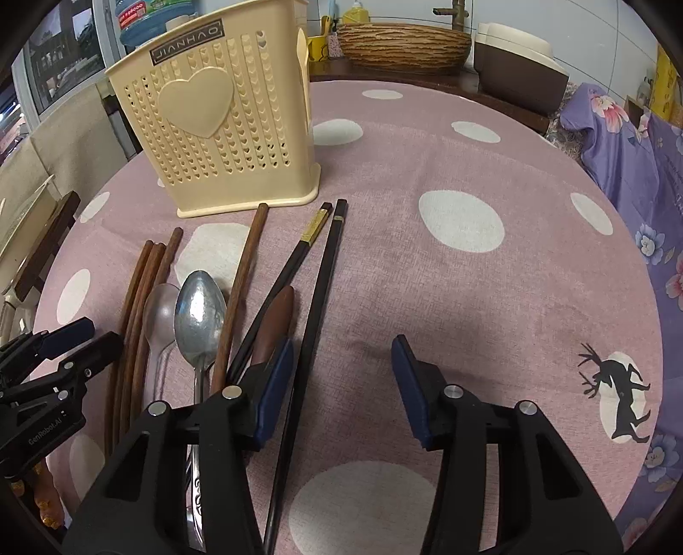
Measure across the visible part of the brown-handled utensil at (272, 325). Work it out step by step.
True size ~ 1.5 cm
Edge pixels: (261, 321), (289, 332)
Size in pixels = sqrt((289 - 261)**2 + (332 - 321)**2) = 30 px
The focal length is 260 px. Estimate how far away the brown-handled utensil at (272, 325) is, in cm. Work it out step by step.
Distance = focal length * true size / size in pixels = 260 * 1.5 / 30 = 13.0 cm
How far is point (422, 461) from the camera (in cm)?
9.3
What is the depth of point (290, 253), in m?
0.168
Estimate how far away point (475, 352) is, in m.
0.121
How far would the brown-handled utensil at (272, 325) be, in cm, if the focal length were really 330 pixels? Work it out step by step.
Distance = focal length * true size / size in pixels = 330 * 1.5 / 30 = 16.5 cm
